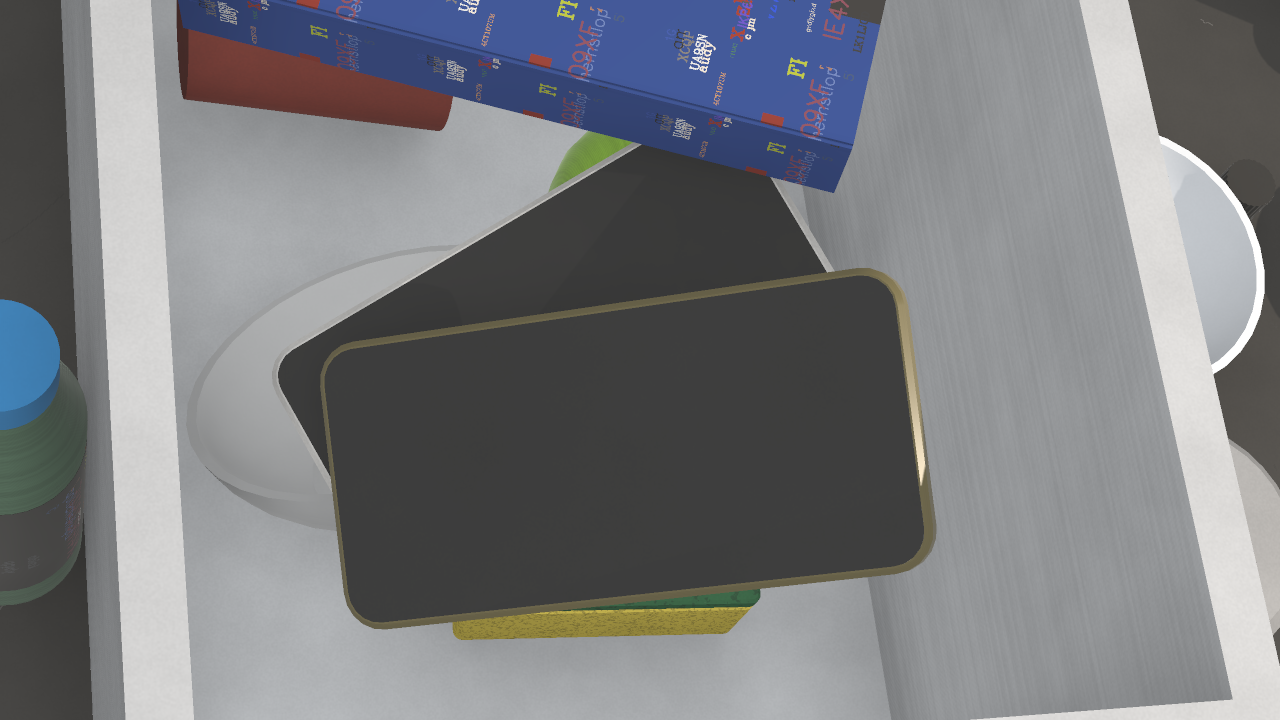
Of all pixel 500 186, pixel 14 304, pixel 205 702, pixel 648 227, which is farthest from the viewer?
pixel 500 186

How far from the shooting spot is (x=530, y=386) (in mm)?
610

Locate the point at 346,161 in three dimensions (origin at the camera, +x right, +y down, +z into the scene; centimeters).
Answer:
(-9.7, -6.6, 78.2)

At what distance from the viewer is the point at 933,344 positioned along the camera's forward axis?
707 mm

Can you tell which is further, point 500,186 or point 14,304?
point 500,186

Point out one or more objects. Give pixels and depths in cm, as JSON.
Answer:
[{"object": "phone", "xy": [630, 452], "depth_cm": 60.2}]

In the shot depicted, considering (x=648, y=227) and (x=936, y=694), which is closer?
(x=648, y=227)

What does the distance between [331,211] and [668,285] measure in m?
0.18

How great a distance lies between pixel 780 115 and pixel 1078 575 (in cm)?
14.2

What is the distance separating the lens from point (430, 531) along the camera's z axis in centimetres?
61.7

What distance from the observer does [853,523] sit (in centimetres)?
58.5

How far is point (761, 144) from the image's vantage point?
612 mm

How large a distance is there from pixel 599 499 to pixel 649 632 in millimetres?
144

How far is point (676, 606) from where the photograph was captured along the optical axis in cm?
71.3

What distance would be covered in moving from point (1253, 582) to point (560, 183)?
25.5 centimetres

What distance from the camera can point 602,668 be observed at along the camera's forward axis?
2.416ft

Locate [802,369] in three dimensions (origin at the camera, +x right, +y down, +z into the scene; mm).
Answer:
(40, 2, 589)

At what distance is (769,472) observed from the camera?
23.28 inches
